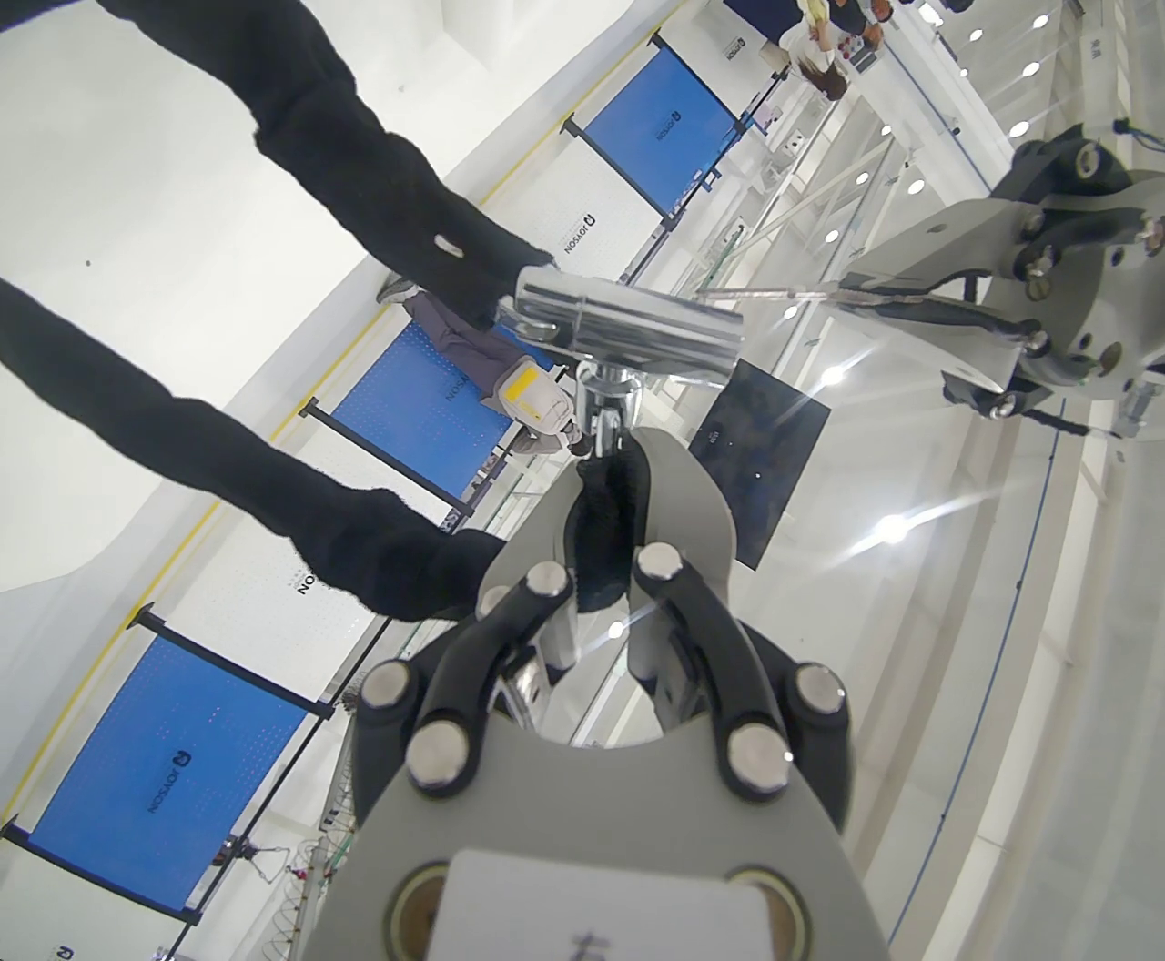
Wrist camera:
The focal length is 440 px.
The cylinder — how long is it?
1) 0.03 m
2) 0.05 m
3) 0.07 m
4) 0.04 m
2
